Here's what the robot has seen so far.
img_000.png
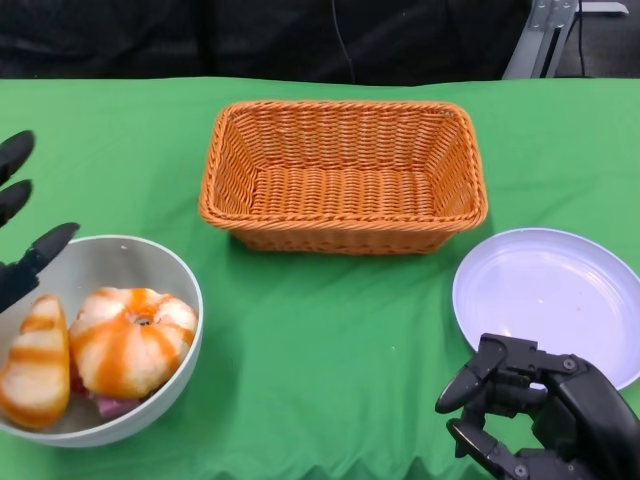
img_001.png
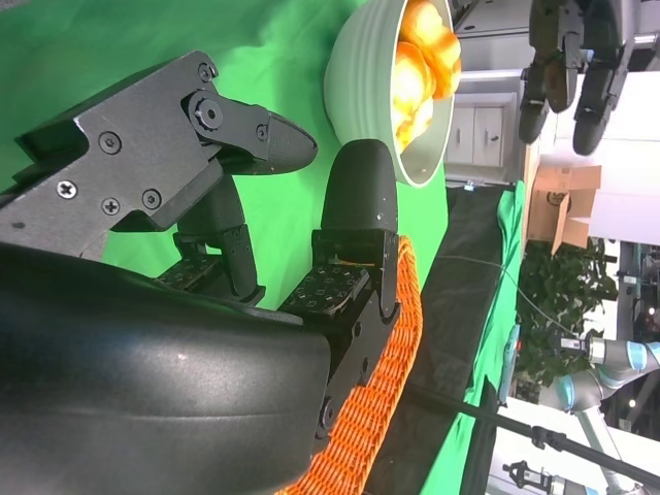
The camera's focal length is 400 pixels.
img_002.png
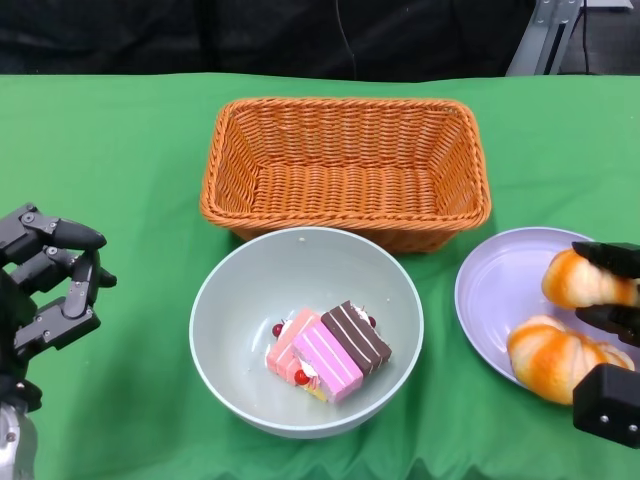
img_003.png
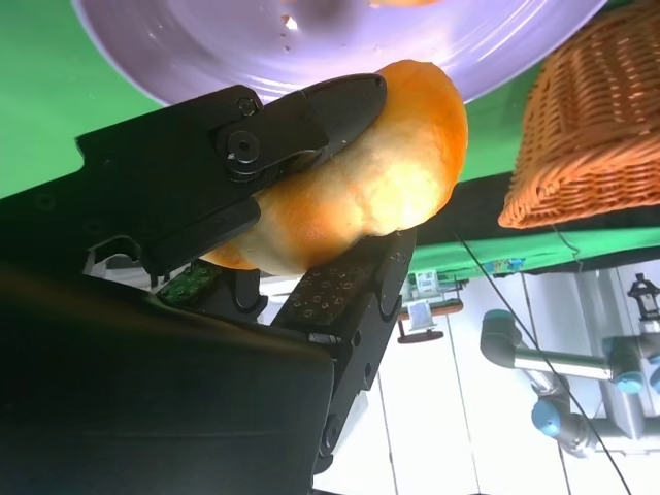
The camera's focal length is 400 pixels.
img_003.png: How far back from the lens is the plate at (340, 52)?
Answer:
Around 0.20 m.
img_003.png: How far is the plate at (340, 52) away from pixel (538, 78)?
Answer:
approx 0.13 m
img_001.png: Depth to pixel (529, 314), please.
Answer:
It's 3.99 m away.
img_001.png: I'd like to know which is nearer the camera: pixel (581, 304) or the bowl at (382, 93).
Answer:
The bowl at (382, 93).
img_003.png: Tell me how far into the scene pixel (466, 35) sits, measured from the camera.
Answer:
Roughly 0.20 m.
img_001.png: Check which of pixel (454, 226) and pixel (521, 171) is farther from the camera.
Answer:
Pixel (521, 171) lies farther out.
